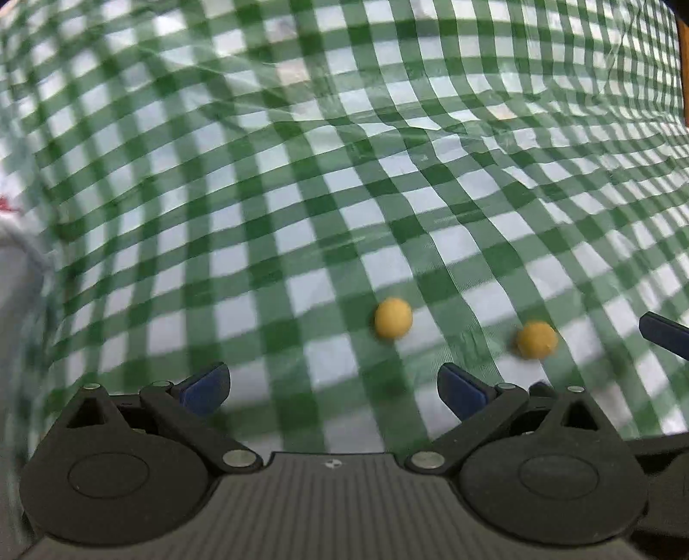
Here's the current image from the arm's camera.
Operator: To get the green-and-white checked cloth @ (226, 178) over to the small yellow fruit @ (393, 313), would it have to go right or left in the image?
[a] right
[b] left
Robot: a
Operator: To end up at the green-and-white checked cloth @ (226, 178), does the small yellow fruit @ (393, 313) have to move farther from the camera or closer to it?
[a] farther
[b] closer
Robot: a
Operator: With the small yellow fruit @ (393, 313) as the reference, is the green-and-white checked cloth @ (226, 178) down or up on screen?
[a] up
[b] down
Robot: a
Operator: Hey, quick question: would the small yellow fruit @ (393, 313) be narrow enough for the gripper if the fingers open to 40 mm?
[a] Yes
[b] No
Robot: a
